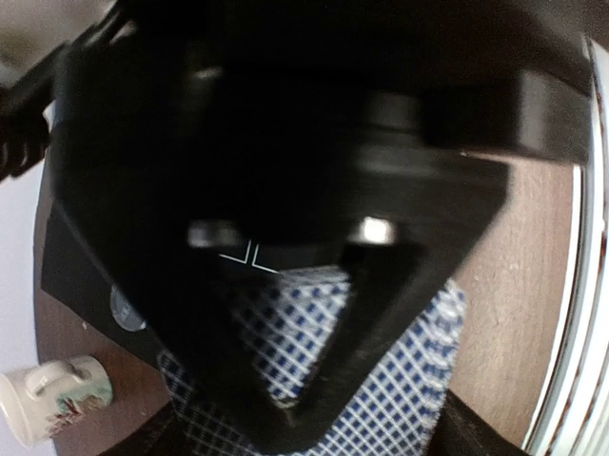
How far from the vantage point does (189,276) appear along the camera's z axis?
4.0 cm

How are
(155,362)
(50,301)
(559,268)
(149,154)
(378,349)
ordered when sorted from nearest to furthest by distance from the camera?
(149,154) → (378,349) → (559,268) → (155,362) → (50,301)

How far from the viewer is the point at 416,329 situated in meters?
0.06

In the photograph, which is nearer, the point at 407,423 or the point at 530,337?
the point at 407,423

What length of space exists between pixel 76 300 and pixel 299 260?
0.32 m

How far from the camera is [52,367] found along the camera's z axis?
23.1 centimetres

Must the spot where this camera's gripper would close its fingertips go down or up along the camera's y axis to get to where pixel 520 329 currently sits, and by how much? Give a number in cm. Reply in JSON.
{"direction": "down", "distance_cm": 2.2}

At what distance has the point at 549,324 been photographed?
0.21 m

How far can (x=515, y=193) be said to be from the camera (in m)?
0.22

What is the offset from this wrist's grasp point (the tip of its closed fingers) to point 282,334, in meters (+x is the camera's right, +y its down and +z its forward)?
(-0.008, -0.031, -0.027)

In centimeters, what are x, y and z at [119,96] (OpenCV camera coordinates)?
(-2.2, -1.6, 2.9)

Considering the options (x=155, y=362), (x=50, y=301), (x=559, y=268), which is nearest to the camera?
(x=559, y=268)

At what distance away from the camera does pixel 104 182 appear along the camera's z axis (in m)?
0.03

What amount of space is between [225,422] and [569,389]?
293mm

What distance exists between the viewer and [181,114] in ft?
0.10

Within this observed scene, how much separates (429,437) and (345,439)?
2.2 centimetres

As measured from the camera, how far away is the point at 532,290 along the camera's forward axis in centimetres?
21.5

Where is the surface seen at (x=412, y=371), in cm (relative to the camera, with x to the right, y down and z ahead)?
(2.2, 3.0, 6.5)

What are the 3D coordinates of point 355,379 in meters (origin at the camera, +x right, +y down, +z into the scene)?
(0.009, 0.031, 0.065)

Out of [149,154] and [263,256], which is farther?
[263,256]

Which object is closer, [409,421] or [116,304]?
[409,421]

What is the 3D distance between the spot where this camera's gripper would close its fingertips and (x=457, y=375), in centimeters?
18.9

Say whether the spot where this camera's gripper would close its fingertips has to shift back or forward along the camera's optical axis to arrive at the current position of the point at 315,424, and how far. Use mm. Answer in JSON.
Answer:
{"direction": "back", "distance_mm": 24}

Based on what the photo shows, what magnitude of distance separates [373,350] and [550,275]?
23.5cm

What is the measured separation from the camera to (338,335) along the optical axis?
62mm

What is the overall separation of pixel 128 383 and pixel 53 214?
0.26 meters

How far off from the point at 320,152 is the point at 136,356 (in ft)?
1.25
